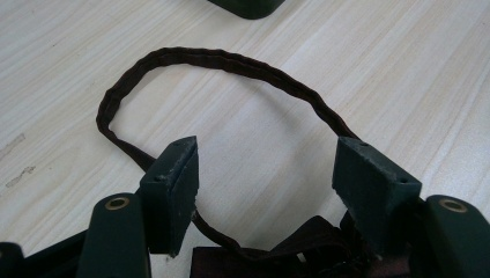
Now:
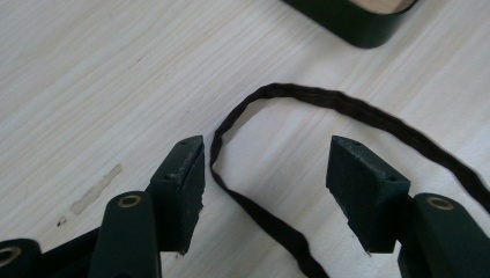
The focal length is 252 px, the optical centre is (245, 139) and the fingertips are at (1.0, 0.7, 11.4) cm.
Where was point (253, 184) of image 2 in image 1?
[145, 137]
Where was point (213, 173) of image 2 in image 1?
[109, 131]
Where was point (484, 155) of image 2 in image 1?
[352, 94]
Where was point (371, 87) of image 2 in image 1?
[257, 48]
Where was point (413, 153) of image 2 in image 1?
[290, 98]
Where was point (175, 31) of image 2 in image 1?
[89, 20]
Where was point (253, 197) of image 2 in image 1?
[144, 148]
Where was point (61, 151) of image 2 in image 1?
out of view
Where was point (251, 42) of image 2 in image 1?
[155, 22]
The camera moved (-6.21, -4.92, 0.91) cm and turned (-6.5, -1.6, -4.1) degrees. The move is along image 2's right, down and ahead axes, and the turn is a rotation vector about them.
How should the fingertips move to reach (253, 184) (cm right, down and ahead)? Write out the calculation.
Same point in image 1: (145, 137)
Lens distortion: small
Without the rotation = (145, 137) rotated by (6.5, 1.6, 4.1) degrees = (154, 102)
Disparity in x = 154 - 253 = -99 px
Pixels from centre = 154 - 245 = -91 px
Depth = (focal length * move right - pixels from centre * move ahead) / disparity = (252 * (-6.21) - (-91) * 0.91) / (-99) = (-1564.92 - (-82.81)) / (-99) = -1482.11 / (-99) = 15.0 cm
Right of the camera = (x - centre x) * depth / focal length = (253 - 245) * 15.0 / 252 = 0.5 cm
Down from the camera = (y - centre y) * depth / focal length = (184 - 139) * 15.0 / 252 = 2.7 cm
From the fingertips = (right, down, depth) - fingertips = (0.5, 2.7, 15.0) - (1.0, 0.7, 11.4) = (-0.5, 2.0, 3.6) cm
Is that point where the fingertips would close? no
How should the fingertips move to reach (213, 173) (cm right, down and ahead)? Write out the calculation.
Same point in image 1: (109, 131)
Lens distortion: small
Without the rotation = (109, 131) rotated by (6.5, 1.6, 4.1) degrees = (118, 93)
Disparity in x = 118 - 213 = -95 px
Pixels from centre = 118 - 245 = -127 px
Depth = (focal length * move right - pixels from centre * move ahead) / disparity = (252 * (-6.21) - (-127) * 0.91) / (-95) = (-1564.92 - (-115.57)) / (-95) = -1449.35 / (-95) = 15.3 cm
Right of the camera = (x - centre x) * depth / focal length = (213 - 245) * 15.3 / 252 = -1.9 cm
Down from the camera = (y - centre y) * depth / focal length = (173 - 139) * 15.3 / 252 = 2.1 cm
From the fingertips = (right, down, depth) - fingertips = (-1.9, 2.1, 15.3) - (1.0, 0.7, 11.4) = (-2.9, 1.4, 3.9) cm
Is that point where the fingertips would close? no
